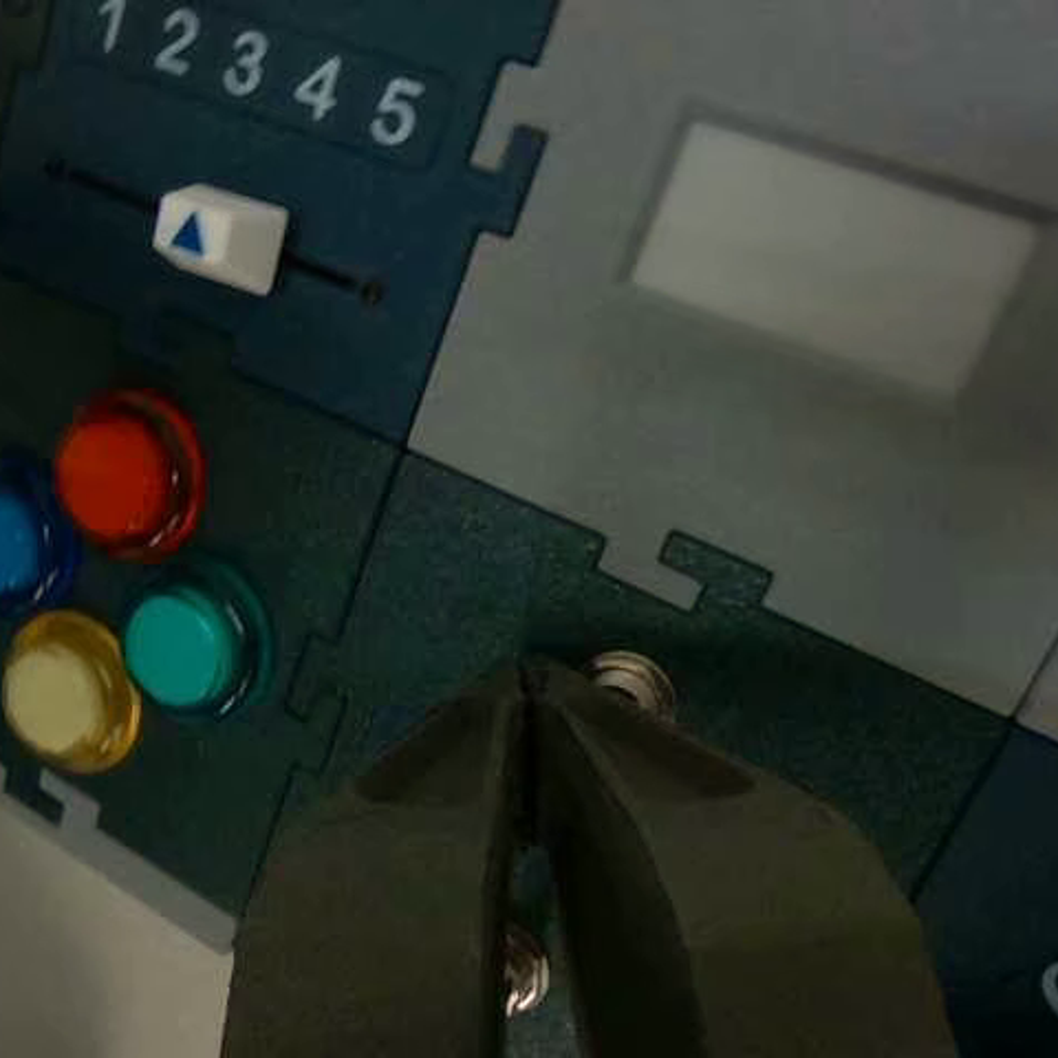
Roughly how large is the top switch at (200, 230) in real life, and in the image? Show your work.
True span ≈ 2.0 cm
Edge pixels: (156, 217), (281, 254)
Apparent span = √((281 - 156)² + (254 - 217)²) = 130 px
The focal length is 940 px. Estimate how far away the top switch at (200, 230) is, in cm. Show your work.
Depth = focal length × true span / apparent span = 940 × 2.0 / 130 = 14.5 cm
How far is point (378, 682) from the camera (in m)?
0.164
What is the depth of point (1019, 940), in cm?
13.2
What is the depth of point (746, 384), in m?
0.137
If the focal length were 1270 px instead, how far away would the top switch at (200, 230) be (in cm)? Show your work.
Depth = focal length × true span / apparent span = 1270 × 2.0 / 130 = 19.5 cm
